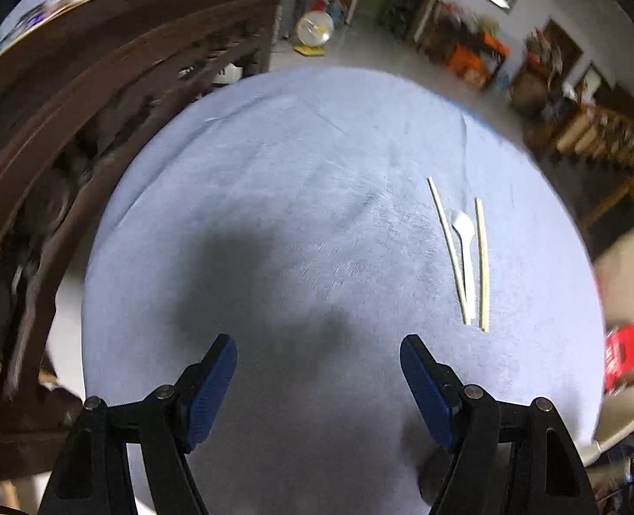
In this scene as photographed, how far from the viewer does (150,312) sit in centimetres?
17.7

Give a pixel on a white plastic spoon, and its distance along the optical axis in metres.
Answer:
(465, 248), 0.277 metres

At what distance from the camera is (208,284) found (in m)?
0.198

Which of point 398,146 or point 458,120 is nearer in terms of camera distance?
point 398,146

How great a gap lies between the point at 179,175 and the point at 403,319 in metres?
0.258

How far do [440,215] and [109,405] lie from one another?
37.8 centimetres

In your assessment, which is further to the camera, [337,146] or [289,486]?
[337,146]

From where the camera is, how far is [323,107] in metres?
0.350

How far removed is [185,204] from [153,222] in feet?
0.113

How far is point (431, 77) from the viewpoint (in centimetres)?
231.2

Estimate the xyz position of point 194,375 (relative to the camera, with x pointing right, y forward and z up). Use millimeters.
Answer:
(-42, 78, -40)

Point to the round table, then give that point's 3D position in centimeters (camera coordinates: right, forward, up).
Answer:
(295, 186), at (-2.1, 26.3, 7.1)

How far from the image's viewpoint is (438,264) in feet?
0.840

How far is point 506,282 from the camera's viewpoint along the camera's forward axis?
0.272 meters

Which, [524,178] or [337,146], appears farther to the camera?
[524,178]

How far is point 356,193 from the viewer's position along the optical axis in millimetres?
276

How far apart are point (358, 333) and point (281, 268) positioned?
82mm

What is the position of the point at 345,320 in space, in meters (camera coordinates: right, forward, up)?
(0.023, 0.209, -0.050)

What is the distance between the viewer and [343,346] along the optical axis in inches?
7.81

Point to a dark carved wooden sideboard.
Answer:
(76, 113)
